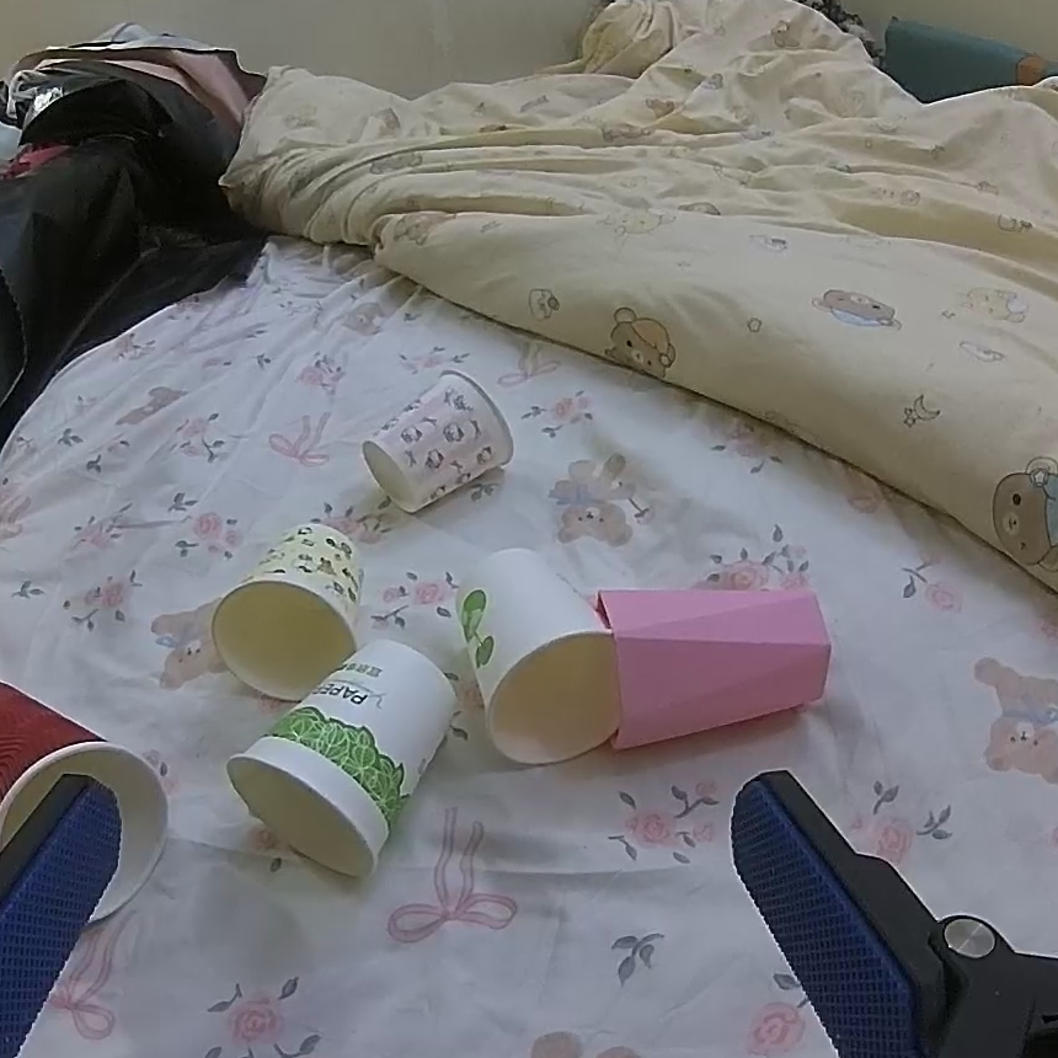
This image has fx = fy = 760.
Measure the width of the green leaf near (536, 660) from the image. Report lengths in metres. 0.058 m
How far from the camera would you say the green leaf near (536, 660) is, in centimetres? 28.8 cm
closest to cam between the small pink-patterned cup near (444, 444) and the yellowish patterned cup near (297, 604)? The yellowish patterned cup
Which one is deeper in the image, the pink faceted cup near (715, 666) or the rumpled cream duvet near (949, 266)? The rumpled cream duvet
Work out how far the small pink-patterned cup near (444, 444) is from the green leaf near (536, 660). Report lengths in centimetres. 18.6 cm
